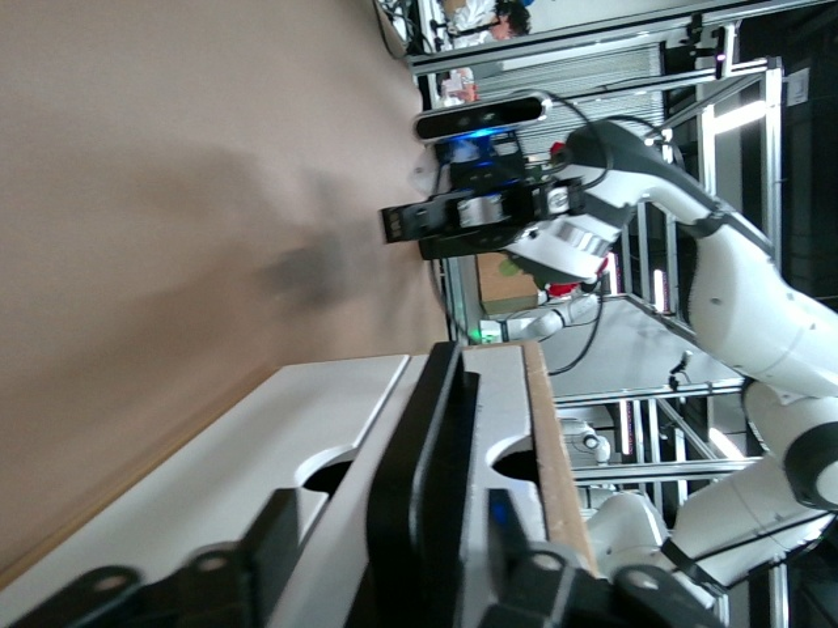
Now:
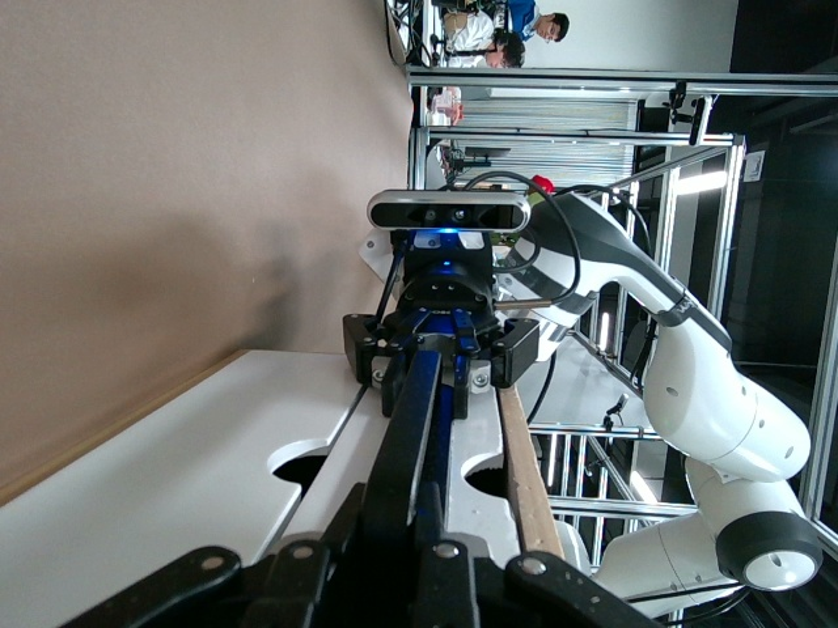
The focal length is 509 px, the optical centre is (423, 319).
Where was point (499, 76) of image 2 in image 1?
[508, 48]
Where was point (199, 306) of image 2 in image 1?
[225, 331]
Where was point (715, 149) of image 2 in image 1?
[748, 78]
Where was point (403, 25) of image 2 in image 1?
[397, 17]
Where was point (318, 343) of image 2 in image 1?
[354, 349]
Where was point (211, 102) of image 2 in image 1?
[204, 133]
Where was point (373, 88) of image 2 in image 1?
[375, 86]
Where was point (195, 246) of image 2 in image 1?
[211, 274]
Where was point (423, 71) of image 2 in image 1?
[427, 59]
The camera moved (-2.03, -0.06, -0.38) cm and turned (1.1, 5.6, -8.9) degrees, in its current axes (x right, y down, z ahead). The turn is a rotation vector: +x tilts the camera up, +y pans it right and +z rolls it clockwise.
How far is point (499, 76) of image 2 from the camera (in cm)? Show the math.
In image 1: (508, 48)
Lens distortion: small
Without the rotation = (508, 48) rotated by (-1.1, -5.6, 8.9) degrees = (496, 76)
Disparity in x = 496 - 499 = -3 px, too small to triangulate
Estimated depth ≈ 128.3 cm
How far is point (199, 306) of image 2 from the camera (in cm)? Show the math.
In image 1: (225, 331)
Lens distortion: small
Without the rotation = (225, 331) rotated by (-1.1, -5.6, 8.9) degrees = (165, 305)
Disparity in x = 165 - 199 = -34 px
Pixels from centre = 165 - 423 = -258 px
Depth = (focal length * move right - pixels from centre * move ahead) / disparity = (509 * (-2.03) - (-258) * (-0.38)) / (-34) = (-1033.27 - 98.04) / (-34) = -1131.31 / (-34) = 33.3 cm
